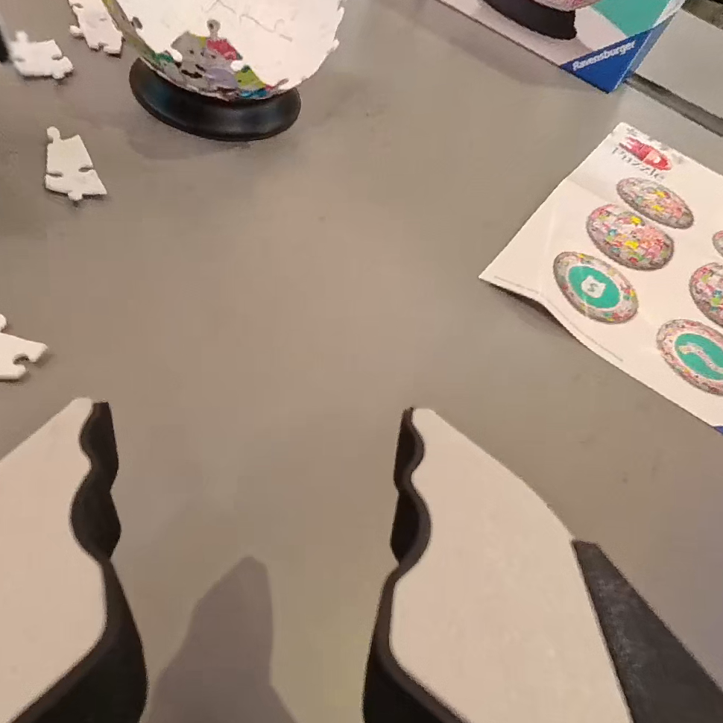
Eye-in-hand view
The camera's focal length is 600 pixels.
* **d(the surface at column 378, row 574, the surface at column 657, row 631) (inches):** 4.8
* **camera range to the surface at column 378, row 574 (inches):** 7.5
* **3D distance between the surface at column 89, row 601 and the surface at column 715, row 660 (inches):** 8.6
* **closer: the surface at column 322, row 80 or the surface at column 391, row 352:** surface at column 391, row 352
